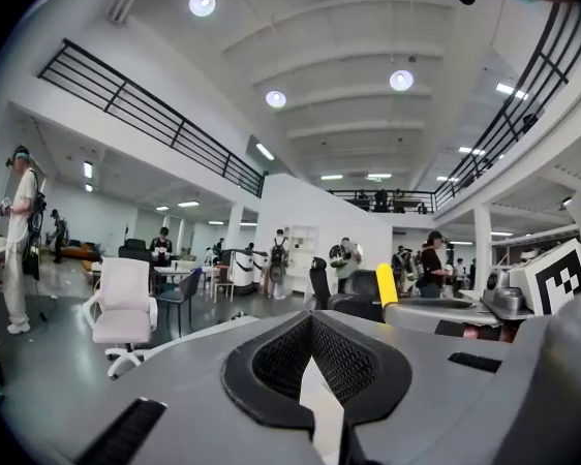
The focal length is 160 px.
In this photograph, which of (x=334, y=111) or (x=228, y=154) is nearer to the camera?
(x=228, y=154)

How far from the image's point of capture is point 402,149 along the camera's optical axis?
549.2 cm

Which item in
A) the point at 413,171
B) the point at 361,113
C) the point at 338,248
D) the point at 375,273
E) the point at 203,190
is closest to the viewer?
the point at 375,273

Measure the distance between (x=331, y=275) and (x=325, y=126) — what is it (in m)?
5.762

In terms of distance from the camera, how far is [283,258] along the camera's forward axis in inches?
148.91

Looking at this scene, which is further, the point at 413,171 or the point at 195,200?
the point at 413,171

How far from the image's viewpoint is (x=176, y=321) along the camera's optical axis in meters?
1.818

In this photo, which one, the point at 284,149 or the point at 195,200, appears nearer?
the point at 195,200

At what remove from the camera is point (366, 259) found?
11.609 feet

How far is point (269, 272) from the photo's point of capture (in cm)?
390.0

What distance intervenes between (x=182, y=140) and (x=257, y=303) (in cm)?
390.5

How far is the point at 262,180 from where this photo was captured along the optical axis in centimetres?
546.9

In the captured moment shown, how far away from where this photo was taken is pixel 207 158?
357.3cm

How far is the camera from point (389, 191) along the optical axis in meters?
5.122

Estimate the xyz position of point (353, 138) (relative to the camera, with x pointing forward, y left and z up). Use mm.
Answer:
(5804, -2593, 4050)

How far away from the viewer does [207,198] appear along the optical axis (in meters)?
4.777

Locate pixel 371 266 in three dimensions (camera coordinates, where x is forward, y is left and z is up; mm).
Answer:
(3473, -1976, -829)

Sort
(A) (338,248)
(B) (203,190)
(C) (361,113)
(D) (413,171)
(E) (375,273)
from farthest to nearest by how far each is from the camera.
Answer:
(D) (413,171)
(C) (361,113)
(B) (203,190)
(A) (338,248)
(E) (375,273)

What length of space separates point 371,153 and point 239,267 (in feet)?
23.905

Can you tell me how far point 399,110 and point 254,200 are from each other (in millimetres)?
5998

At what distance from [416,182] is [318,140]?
16.485 feet

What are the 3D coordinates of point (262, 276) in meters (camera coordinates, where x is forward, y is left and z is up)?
(3.992, 0.750, -1.141)

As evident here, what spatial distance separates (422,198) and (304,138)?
553.7 centimetres
